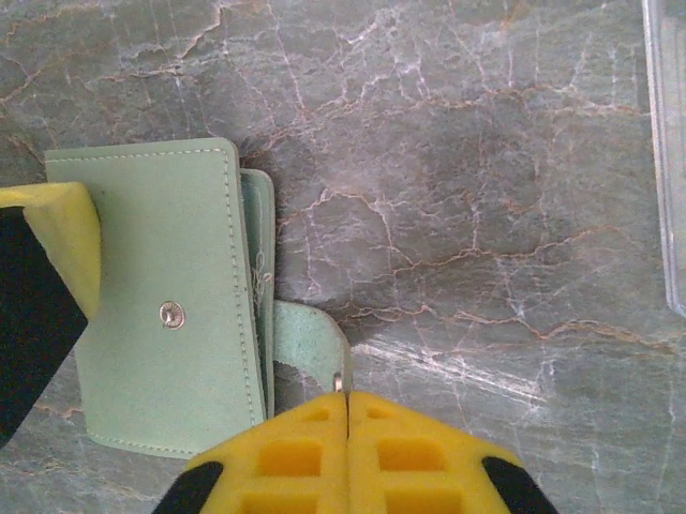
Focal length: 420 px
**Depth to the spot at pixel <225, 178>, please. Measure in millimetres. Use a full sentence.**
The spot at pixel <225, 178> is at a depth of 117 mm.

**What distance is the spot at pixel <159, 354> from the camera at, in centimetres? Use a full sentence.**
The distance between the lens and the spot at pixel <159, 354> is 13.7 cm.

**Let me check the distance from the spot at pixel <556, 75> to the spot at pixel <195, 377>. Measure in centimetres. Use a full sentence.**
The estimated distance from the spot at pixel <195, 377> to the spot at pixel <556, 75> is 13.4 cm.

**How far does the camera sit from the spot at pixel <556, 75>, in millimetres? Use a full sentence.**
The estimated depth of the spot at pixel <556, 75> from the camera is 98 mm.

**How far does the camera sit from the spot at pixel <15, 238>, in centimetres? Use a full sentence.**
The spot at pixel <15, 238> appears at a camera distance of 9.3 cm.

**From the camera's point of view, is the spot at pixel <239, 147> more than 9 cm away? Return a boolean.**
True

